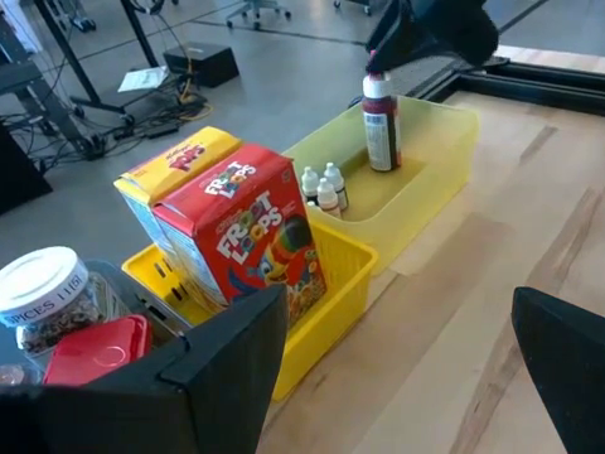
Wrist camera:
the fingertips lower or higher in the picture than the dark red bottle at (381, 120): lower
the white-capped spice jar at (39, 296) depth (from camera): 19.5 cm
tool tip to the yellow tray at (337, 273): 19.2 cm
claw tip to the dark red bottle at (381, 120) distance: 31.0 cm
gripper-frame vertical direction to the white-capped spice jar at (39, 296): down
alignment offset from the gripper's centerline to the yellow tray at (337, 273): left: 3.0 cm, down: 7.6 cm
